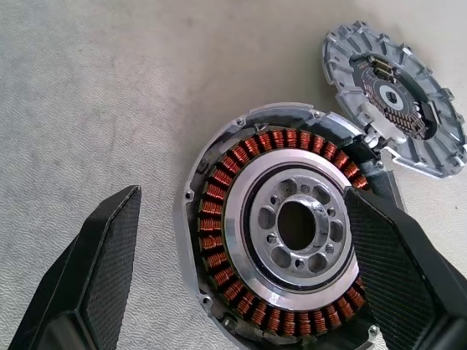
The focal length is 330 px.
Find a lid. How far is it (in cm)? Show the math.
Position in the image: (391, 95)
Edge pixels: (330, 31), (458, 171)
Size in pixels = sqrt((458 - 330)**2 + (171 - 31)**2) = 190 px
Actual size ~ 9.2 cm
Distance from the camera = focal length * actual size / size in pixels = 330 * 9.2 / 190 = 16.0 cm
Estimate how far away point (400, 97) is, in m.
0.169
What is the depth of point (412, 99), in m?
0.173
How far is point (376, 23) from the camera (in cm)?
20.5
